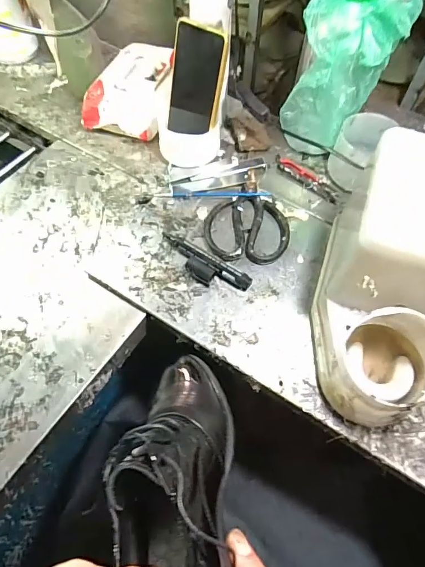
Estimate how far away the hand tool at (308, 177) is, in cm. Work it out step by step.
Opposite edges: (276, 158), (340, 199)
True size across the line of sight ≈ 10.7 cm
Apparent size = sqrt((340 - 276)^2 + (199 - 158)^2) = 76 px
Focal length ≈ 390 px
Depth = focal length * true size / apparent size = 390 * 10.7 / 76 = 54.9 cm
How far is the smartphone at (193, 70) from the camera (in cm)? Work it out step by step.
Opposite edges: (204, 26), (190, 135)
True size across the line of sight ≈ 14.3 cm
Apparent size = sqrt((204 - 190)^2 + (135 - 26)^2) = 110 px
Depth = focal length * true size / apparent size = 390 * 14.3 / 110 = 50.7 cm
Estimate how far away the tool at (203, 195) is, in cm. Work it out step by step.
Opposite edges: (134, 200), (270, 193)
True size across the line of sight ≈ 18.6 cm
Apparent size = sqrt((270 - 134)^2 + (200 - 193)^2) = 136 px
Depth = focal length * true size / apparent size = 390 * 18.6 / 136 = 53.3 cm
